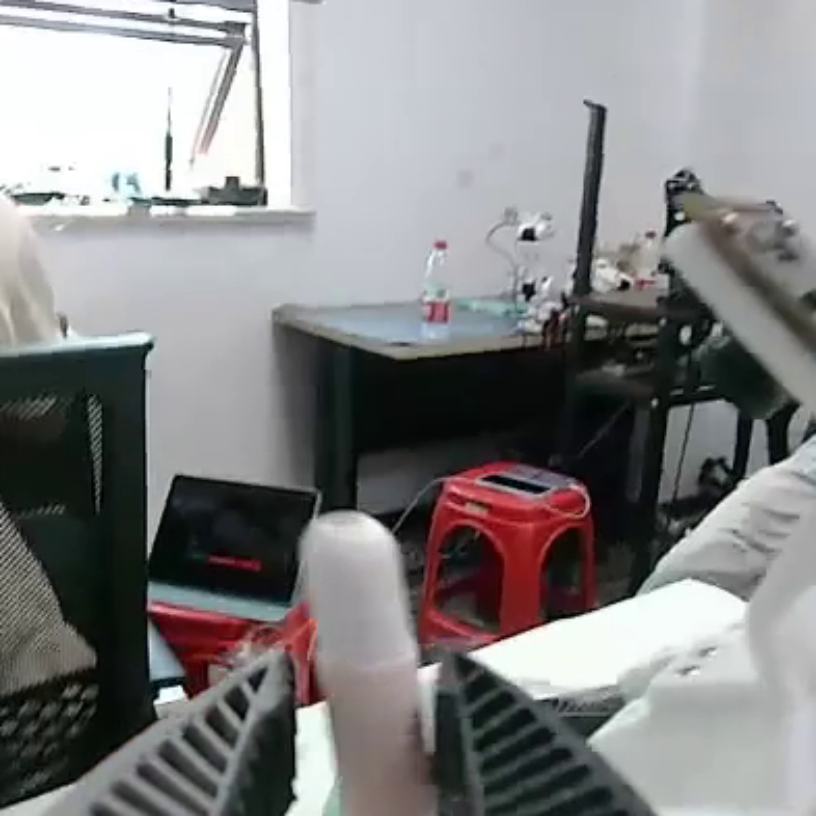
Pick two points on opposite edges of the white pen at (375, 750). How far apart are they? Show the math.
Real size ≈ 1.3 cm
Edges: (335, 757), (423, 743)
Apparent size = √((423 - 335)² + (757 - 743)²) = 89 px
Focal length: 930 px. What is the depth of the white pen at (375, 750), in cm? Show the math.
Distance = focal length · real size / apparent size = 930 · 1.3 / 89 = 13.6 cm
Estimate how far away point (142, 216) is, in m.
2.295
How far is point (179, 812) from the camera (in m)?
0.096
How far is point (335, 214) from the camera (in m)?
2.544
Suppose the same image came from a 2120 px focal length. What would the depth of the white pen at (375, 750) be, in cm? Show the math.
Distance = focal length · real size / apparent size = 2120 · 1.3 / 89 = 31.0 cm
